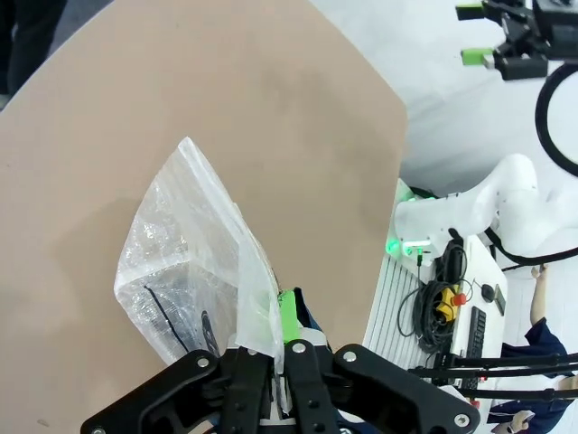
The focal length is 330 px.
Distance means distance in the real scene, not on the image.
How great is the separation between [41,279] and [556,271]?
2.619 m

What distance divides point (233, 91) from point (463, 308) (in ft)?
3.237

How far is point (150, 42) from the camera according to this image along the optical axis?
14.02 inches

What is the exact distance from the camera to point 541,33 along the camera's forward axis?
0.762ft

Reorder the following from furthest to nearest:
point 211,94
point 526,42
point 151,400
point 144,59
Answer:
point 211,94
point 144,59
point 526,42
point 151,400

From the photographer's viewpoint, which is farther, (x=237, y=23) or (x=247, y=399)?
(x=237, y=23)

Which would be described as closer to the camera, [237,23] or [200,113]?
[200,113]

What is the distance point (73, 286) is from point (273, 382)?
26.8 cm

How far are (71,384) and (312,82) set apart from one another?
1.836 feet

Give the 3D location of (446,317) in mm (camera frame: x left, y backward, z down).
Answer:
(-485, -899, 295)

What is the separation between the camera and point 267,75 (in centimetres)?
47.1

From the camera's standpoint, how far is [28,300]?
23.9cm

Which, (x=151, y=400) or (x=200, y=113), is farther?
(x=200, y=113)

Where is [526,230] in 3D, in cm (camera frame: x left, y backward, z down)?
(-52.8, -59.6, 1.9)

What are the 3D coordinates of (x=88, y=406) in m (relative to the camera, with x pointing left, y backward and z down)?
(0.205, -0.253, 0.189)

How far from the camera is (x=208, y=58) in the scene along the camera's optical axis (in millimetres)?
408

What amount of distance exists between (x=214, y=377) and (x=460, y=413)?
2.98 inches

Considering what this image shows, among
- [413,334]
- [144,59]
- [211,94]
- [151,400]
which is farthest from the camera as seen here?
[413,334]

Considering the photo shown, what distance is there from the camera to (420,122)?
148.9 cm

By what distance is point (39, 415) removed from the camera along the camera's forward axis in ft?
0.709

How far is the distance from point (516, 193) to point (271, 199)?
0.563 m

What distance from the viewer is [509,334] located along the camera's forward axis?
167.1 centimetres

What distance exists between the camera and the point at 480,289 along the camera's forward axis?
1093mm
